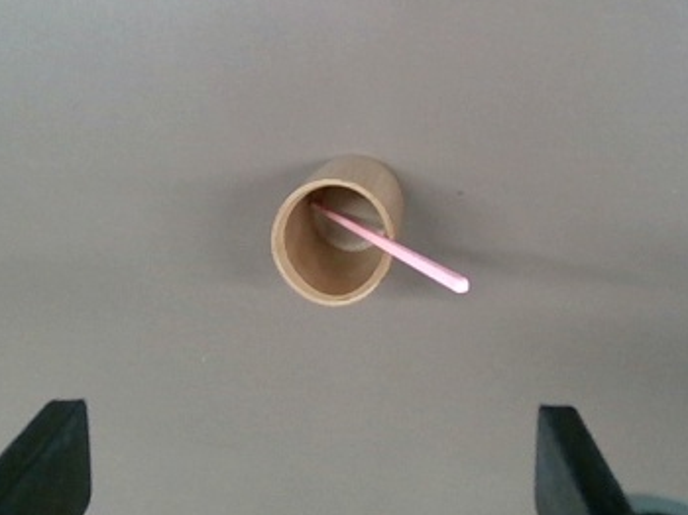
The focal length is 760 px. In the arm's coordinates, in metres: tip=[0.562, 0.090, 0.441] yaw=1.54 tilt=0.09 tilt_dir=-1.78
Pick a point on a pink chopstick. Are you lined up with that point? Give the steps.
Pink chopstick: at (419, 262)
Where the gripper would land: (403, 165)
Offset right in the image ≈ 0.015 m
Offset up in the image ≈ -0.037 m
Image right, in the arm's axes = (cos(yaw), sin(yaw)) = (cos(1.54), sin(1.54)) = (0.031, 1.000)
Image up, in the arm's axes = (-sin(yaw), cos(yaw)) = (-1.000, 0.031)
Move = offset right × image right + offset up × image up = 0.015 × (0.031, 1.000) + (-0.037) × (-1.000, 0.031) = (0.037, 0.014) m
Goal = tip + move = (0.562, 0.090) + (0.037, 0.014) = (0.599, 0.104) m
Distance to move = √(0.037² + 0.014²) = 0.040 m
Lined up (within 0.02 m)? 0.040 ≥ 0.02, so no
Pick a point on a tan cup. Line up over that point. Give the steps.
Tan cup: at (333, 266)
Where the gripper would land: (403, 165)
Offset right in the image ≈ -0.049 m
Offset up in the image ≈ -0.065 m
Image right, in the arm's axes = (cos(yaw), sin(yaw)) = (cos(1.54), sin(1.54)) = (0.031, 1.000)
Image up, in the arm's axes = (-sin(yaw), cos(yaw)) = (-1.000, 0.031)
Move = offset right × image right + offset up × image up = -0.049 × (0.031, 1.000) + (-0.065) × (-1.000, 0.031) = (0.063, -0.051) m
Goal = tip + move = (0.562, 0.090) + (0.063, -0.051) = (0.625, 0.039) m
Distance to move = √(0.063² + (-0.051)²) = 0.081 m
Already lined up (within 0.02 m)? 0.081 ≥ 0.02, so no
